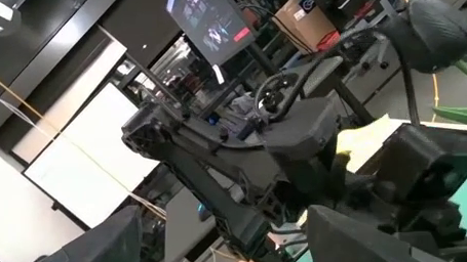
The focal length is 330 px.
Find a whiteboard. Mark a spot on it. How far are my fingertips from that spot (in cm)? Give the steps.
Where the fingertips would meet: pixel (231, 218), depth ≈ 10.9 cm
Whiteboard: pixel (64, 172), depth ≈ 315.9 cm
Forward = object depth - fingertip depth = 315.9 - 10.9 = 305.0 cm
Right of the fingertips ≈ -129.5 cm
Down from the fingertips ≈ 7.8 cm
Straight-line distance = sqrt(forward^2 + right^2 + down^2) = sqrt(305.0^2 + (-129.5)^2 + 7.8^2) = 331.4 cm
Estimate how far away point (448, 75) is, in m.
2.217
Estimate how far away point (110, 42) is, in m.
3.333
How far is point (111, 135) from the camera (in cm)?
315.5
